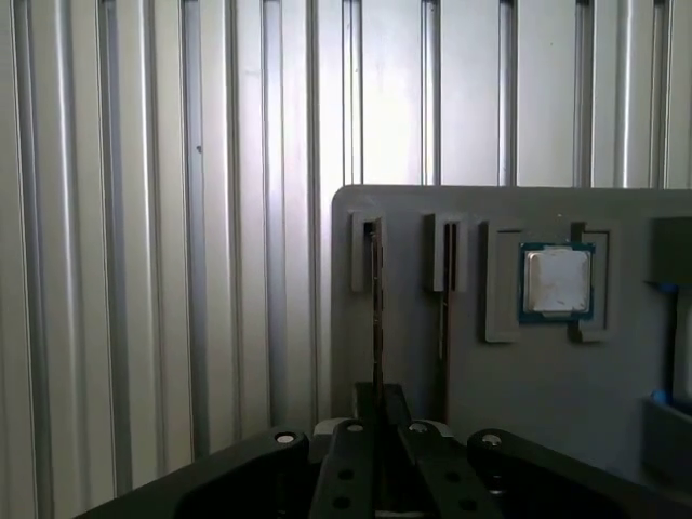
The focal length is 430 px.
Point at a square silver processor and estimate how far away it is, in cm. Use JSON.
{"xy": [556, 270], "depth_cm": 19.8}
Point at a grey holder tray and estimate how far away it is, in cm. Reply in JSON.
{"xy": [563, 384], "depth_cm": 21.3}
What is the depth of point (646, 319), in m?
0.212
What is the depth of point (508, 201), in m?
0.206
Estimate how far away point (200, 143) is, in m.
0.210
